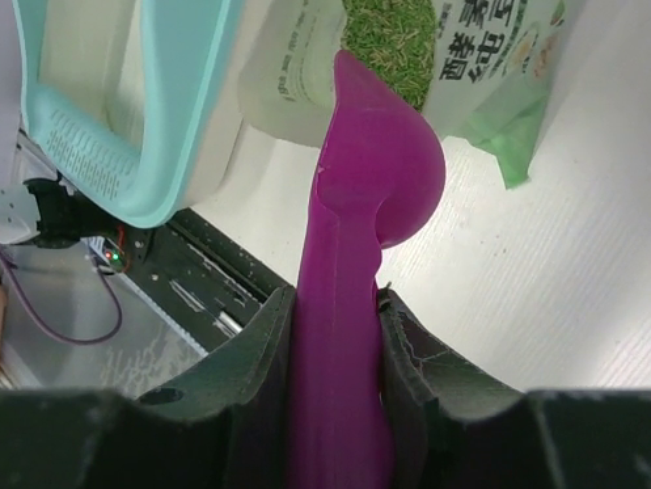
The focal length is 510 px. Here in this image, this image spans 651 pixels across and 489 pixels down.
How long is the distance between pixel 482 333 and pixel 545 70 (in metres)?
0.232

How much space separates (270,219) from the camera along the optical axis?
1.964ft

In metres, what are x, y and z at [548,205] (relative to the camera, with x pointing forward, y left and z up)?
(0.418, -0.186, 0.033)

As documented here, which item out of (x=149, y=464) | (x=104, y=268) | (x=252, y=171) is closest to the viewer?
(x=149, y=464)

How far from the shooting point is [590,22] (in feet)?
1.258

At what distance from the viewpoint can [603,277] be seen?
1.310 feet

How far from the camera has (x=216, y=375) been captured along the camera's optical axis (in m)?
0.086

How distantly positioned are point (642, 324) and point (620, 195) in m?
0.102

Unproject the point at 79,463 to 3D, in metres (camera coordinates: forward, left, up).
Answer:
(0.033, 0.016, -0.014)

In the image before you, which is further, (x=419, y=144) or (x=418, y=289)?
(x=418, y=289)

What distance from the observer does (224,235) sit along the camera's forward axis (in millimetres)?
658

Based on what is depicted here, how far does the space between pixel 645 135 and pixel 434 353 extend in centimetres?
36.7

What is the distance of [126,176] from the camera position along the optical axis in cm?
58.2

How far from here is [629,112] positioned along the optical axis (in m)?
0.375

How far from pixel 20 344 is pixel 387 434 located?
1.099 m

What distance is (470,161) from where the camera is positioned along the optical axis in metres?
0.452

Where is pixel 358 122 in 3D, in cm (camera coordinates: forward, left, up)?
(17.2, -1.1, 4.1)

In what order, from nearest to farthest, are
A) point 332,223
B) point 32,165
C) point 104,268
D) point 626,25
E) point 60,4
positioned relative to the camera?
point 332,223 → point 626,25 → point 60,4 → point 104,268 → point 32,165

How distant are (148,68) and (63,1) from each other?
11.45 inches

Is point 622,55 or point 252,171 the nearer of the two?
point 622,55

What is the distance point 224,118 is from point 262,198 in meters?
0.100

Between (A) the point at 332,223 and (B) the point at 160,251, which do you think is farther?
(B) the point at 160,251

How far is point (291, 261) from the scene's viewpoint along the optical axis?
0.587 m
